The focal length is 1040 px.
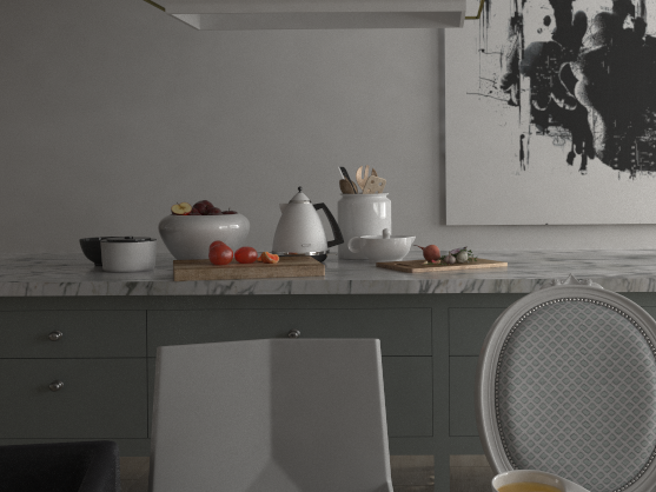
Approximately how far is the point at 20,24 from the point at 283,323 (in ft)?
8.52

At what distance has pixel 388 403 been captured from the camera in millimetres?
2892

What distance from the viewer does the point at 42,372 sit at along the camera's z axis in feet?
9.80

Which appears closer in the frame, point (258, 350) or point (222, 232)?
point (258, 350)

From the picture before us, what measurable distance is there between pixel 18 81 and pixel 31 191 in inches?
19.6

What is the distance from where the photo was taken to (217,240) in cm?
300

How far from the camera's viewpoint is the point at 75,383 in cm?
298

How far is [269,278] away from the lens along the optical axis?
9.36ft

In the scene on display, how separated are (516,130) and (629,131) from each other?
1.65 feet

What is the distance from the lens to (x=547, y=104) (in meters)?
4.55

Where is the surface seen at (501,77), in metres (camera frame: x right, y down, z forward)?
(0.77, -0.75, 4.57)

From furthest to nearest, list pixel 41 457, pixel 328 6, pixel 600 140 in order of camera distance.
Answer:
pixel 600 140 → pixel 328 6 → pixel 41 457

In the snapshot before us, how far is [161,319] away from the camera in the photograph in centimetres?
294

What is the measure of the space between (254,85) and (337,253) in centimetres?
143

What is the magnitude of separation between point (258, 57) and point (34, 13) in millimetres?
1033

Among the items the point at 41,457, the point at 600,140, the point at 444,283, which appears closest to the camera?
the point at 41,457

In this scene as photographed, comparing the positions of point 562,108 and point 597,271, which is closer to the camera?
point 597,271

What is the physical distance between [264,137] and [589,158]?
4.80 feet

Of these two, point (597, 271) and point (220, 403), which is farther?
point (597, 271)

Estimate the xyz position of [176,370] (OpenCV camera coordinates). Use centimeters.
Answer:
(-24, 20, 175)

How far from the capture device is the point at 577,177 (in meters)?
4.56

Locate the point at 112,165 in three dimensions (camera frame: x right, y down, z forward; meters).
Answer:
(-0.97, -0.37, 4.83)

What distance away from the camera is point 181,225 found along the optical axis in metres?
3.12
